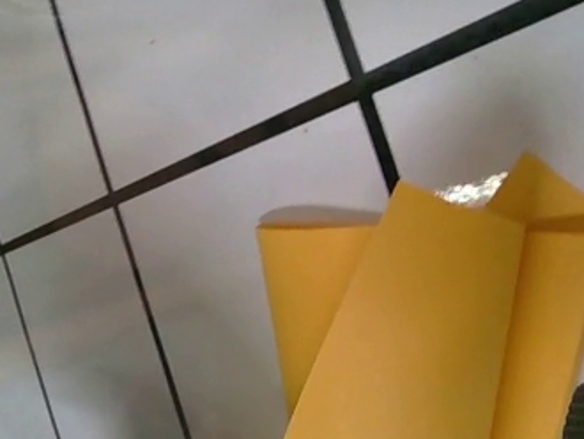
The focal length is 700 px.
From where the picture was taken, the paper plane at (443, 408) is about 11.8 centimeters away.
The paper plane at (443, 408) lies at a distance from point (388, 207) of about 3.4 centimeters.
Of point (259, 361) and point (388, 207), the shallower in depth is point (388, 207).
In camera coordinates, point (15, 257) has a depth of 26.5 centimeters.
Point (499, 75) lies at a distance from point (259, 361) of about 9.3 centimeters.
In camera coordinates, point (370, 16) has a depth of 12.1 centimeters.
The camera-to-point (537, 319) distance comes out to 11.3 centimeters.
